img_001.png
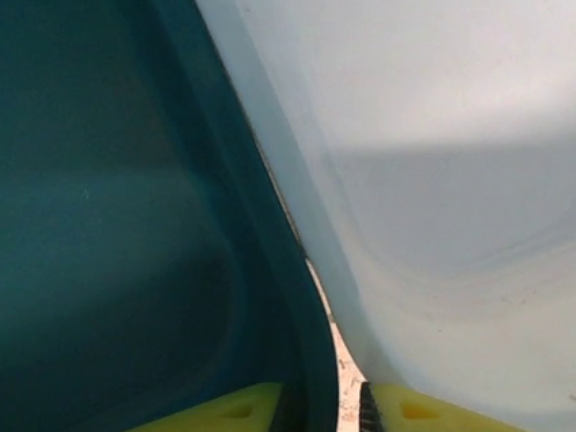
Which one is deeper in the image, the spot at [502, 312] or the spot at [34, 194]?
the spot at [502, 312]
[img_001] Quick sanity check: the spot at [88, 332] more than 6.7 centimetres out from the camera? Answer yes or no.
yes
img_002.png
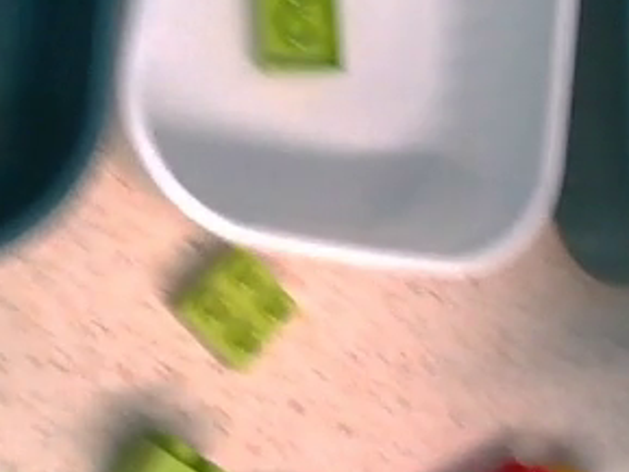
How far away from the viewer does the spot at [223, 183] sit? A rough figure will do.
approx. 32 centimetres
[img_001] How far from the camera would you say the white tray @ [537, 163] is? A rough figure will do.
approx. 15 centimetres
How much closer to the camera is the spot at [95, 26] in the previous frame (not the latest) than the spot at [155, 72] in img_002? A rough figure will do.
18 centimetres
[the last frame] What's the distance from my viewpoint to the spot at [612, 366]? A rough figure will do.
approx. 41 centimetres
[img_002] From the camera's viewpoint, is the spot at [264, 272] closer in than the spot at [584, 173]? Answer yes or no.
yes
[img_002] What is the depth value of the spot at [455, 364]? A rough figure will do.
approx. 37 centimetres
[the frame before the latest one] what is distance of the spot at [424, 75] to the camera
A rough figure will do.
approx. 14 centimetres
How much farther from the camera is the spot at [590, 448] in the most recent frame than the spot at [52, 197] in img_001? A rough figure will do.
27 centimetres
